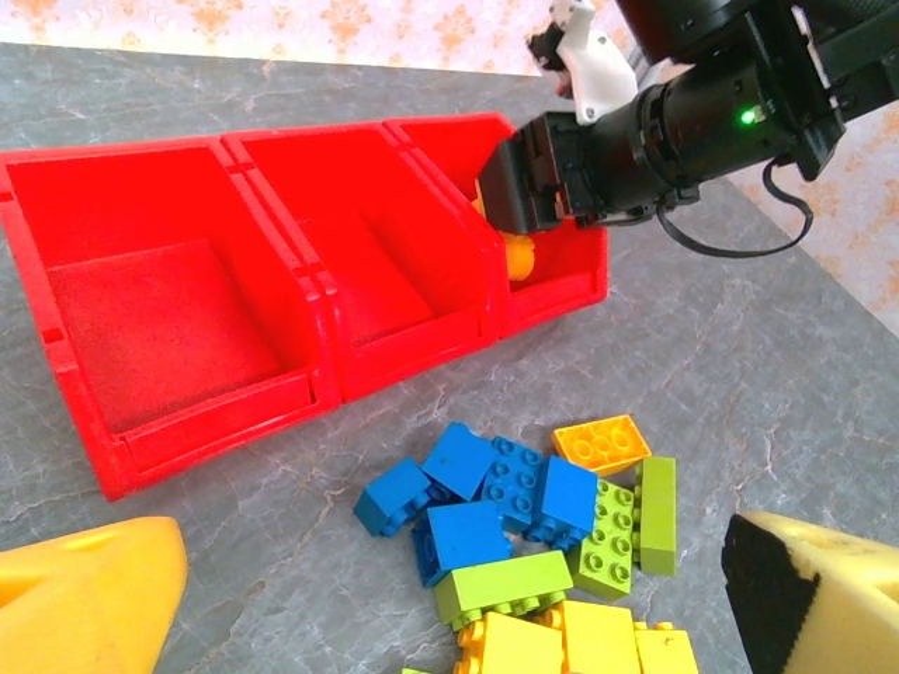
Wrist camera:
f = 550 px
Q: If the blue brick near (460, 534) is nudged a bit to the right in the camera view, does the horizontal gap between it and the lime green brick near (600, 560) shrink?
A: Yes
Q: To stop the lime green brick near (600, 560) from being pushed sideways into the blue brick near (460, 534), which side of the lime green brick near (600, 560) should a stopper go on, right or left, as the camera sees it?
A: Left
